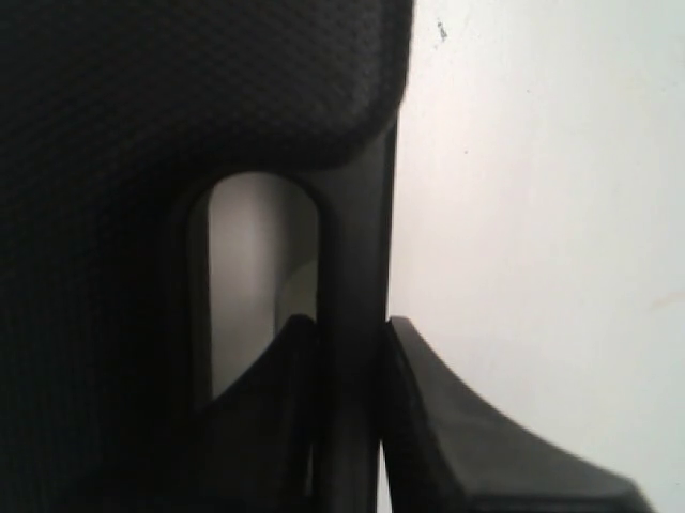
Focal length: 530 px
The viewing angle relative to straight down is 18 deg.
